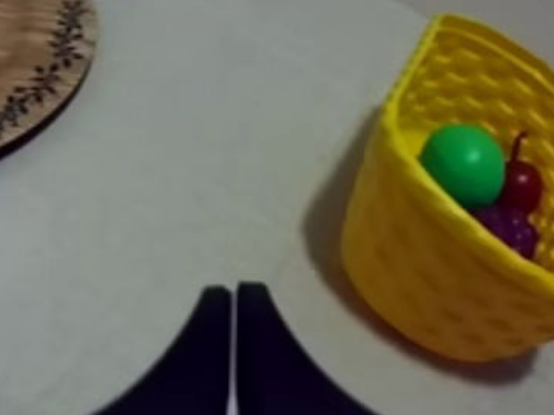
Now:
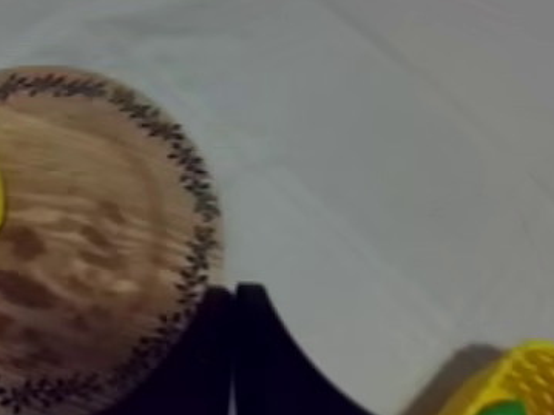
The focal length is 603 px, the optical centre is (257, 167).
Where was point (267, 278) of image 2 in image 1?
[148, 45]
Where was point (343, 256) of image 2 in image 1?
[223, 31]
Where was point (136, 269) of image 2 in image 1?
[2, 39]
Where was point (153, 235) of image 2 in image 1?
[19, 13]
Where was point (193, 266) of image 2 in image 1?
[66, 28]
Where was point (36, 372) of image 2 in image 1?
out of view
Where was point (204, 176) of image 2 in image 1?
out of view
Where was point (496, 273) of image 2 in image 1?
[383, 54]
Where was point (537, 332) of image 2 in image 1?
hidden
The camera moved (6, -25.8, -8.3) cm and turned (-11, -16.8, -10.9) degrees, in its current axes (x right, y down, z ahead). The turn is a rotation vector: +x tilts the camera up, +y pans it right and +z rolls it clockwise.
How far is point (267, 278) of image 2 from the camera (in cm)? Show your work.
In image 1: (148, 45)
Lens distortion: small
Without the rotation = (148, 45) rotated by (11, 16.8, 10.9) degrees = (363, -84)
Parallax in y = -84 - 278 = -362 px
Pixels from centre = -84 - 167 = -251 px
Depth = (focal length * move down - pixels from centre * move ahead) / parallax = (603 * (-25.8) - (-251) * (-8.3)) / (-362) = (-15557.4 - 2083.3) / (-362) = -17640.7 / (-362) = 48.7 cm
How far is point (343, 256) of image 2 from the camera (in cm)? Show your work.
In image 1: (223, 31)
Lens distortion: small
Without the rotation = (223, 31) rotated by (11, 16.8, 10.9) degrees = (447, -92)
Parallax in y = -92 - 256 = -348 px
Pixels from centre = -92 - 167 = -259 px
Depth = (focal length * move down - pixels from centre * move ahead) / parallax = (603 * (-25.8) - (-259) * (-8.3)) / (-348) = (-15557.4 - 2149.7) / (-348) = -17707.1 / (-348) = 50.9 cm
